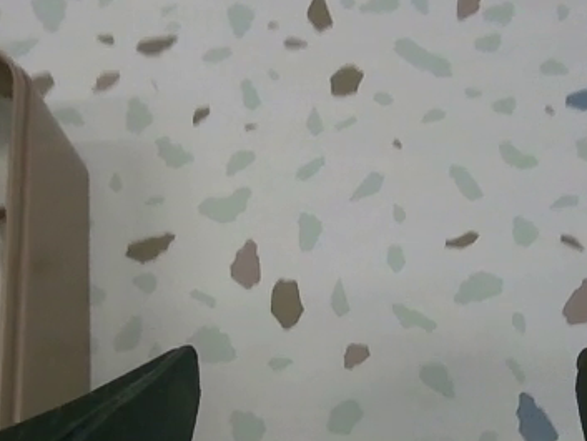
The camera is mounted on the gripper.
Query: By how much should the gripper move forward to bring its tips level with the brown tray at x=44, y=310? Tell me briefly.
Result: Something like 44 mm.
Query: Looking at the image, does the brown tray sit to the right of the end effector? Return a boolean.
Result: False
